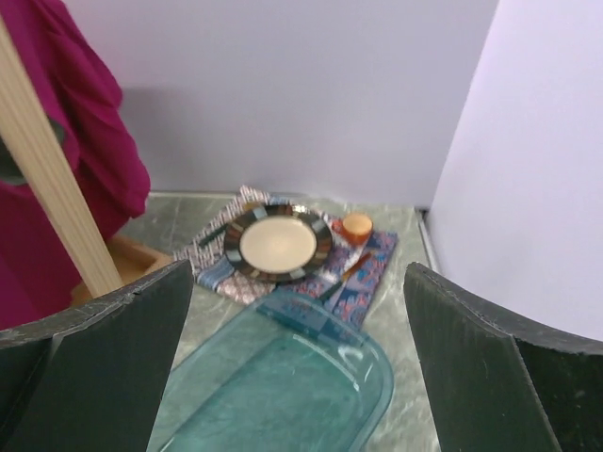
Depth of point [74, 434] from the viewer?
(1) 7.9 cm
(2) 12.7 cm
Answer: 1
depth of point [196, 144]
(1) 85.2 cm
(2) 134.1 cm
(3) 54.2 cm
(4) 211.1 cm
Answer: 1
Point [418, 421] nearer to the lens than point [371, 53]?
(1) Yes
(2) No
Answer: 1
From point [196, 144], how far is point [371, 53]?
(1) 93.9 cm
(2) 43.5 cm
Answer: 2
What's the camera depth reading for point [346, 296]?
(1) 38.8 cm
(2) 69.3 cm
Answer: 2
Is point [199, 145] out past 40 cm from the camera?
(1) No
(2) Yes
Answer: 2
